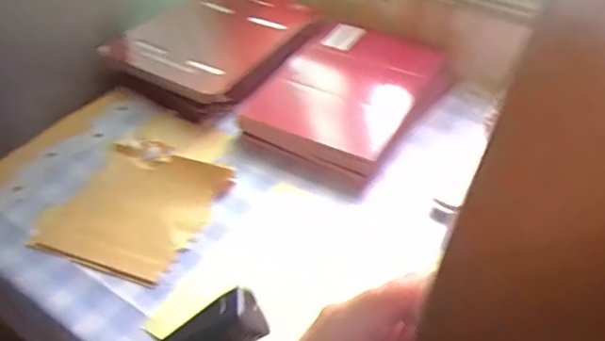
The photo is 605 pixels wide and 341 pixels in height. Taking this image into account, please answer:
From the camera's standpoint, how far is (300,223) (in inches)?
22.26

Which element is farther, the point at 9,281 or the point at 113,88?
the point at 113,88

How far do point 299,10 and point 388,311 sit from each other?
60.1cm

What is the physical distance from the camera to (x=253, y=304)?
12.53 inches

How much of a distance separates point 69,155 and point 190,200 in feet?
0.57

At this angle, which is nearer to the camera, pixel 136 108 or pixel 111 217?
pixel 111 217

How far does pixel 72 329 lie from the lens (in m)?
0.46

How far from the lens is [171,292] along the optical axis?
1.604 ft

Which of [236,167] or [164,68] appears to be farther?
[164,68]

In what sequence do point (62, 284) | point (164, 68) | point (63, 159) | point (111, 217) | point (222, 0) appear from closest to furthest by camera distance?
point (62, 284) → point (111, 217) → point (63, 159) → point (164, 68) → point (222, 0)

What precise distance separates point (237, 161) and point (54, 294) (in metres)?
0.23

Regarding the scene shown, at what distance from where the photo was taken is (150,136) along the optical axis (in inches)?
24.95

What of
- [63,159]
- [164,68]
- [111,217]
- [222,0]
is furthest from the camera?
[222,0]

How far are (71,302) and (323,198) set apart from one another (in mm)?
268

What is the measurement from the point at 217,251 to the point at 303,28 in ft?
1.14

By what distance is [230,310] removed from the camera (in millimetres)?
309

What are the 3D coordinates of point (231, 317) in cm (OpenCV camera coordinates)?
(-4.1, 8.5, 30.6)

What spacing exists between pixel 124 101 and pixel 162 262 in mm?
256

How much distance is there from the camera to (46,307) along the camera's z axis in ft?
1.54

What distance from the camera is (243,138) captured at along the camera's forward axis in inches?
24.55

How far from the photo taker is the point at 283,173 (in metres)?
0.59

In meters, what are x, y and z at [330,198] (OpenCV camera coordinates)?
(0.030, 0.030, 0.582)

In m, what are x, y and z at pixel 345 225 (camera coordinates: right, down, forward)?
(0.046, 0.059, 0.572)
